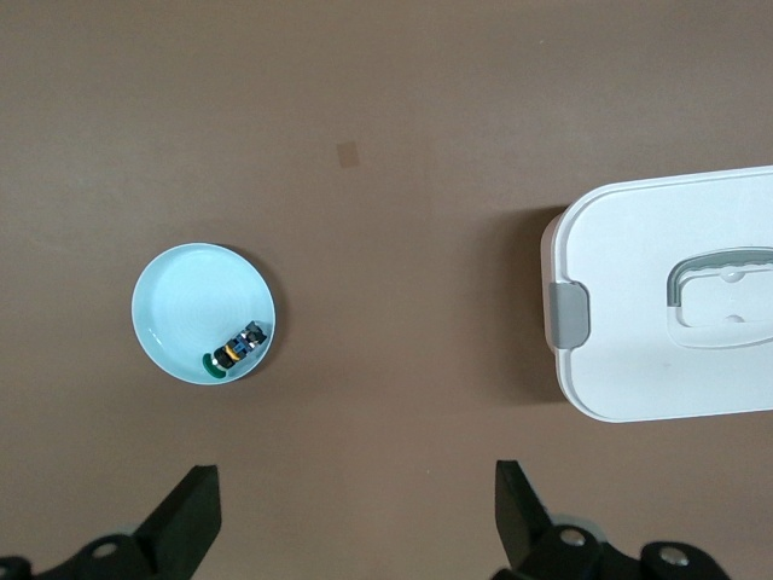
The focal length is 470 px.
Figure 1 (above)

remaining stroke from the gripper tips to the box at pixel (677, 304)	279 millimetres
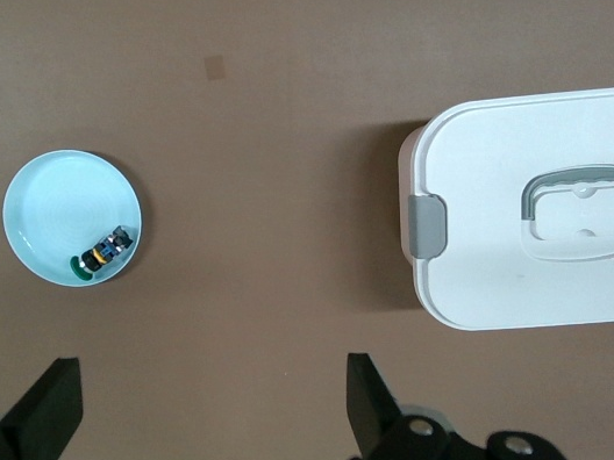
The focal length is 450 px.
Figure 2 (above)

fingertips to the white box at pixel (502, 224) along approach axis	279 millimetres
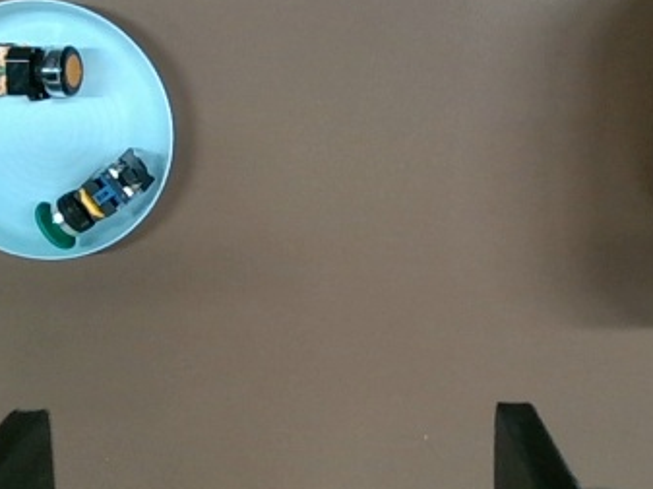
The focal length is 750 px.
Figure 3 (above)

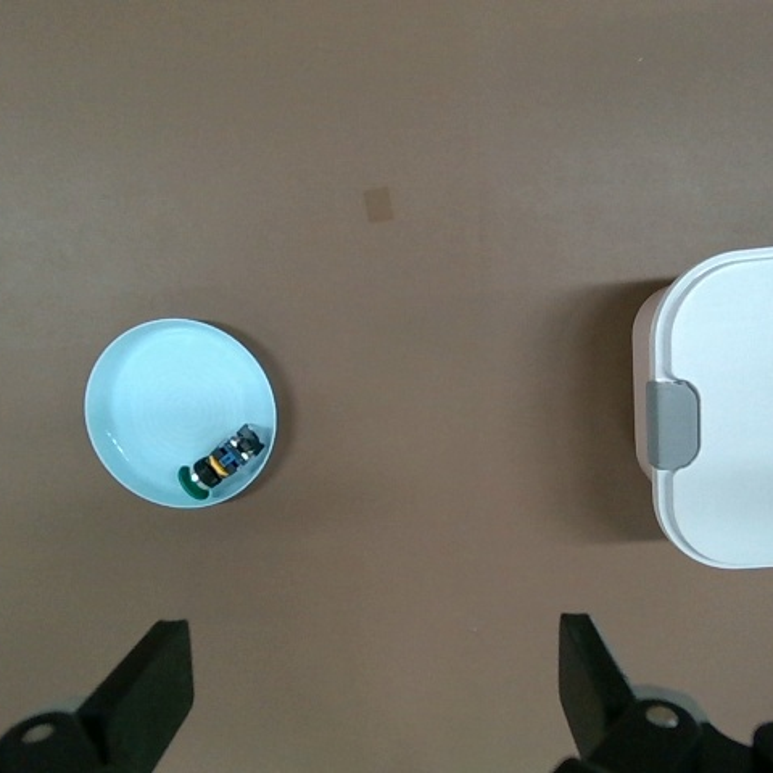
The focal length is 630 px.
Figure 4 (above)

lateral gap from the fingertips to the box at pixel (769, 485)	264 millimetres right
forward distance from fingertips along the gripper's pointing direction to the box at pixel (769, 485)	285 millimetres
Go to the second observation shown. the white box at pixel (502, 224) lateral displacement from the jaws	263 millimetres right
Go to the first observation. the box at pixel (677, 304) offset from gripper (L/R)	280 millimetres right
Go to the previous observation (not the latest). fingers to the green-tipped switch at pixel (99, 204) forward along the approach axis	346 millimetres
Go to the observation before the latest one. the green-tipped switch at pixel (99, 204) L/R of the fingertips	Left
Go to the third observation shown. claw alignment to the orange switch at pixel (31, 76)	188 millimetres left and 74 millimetres up
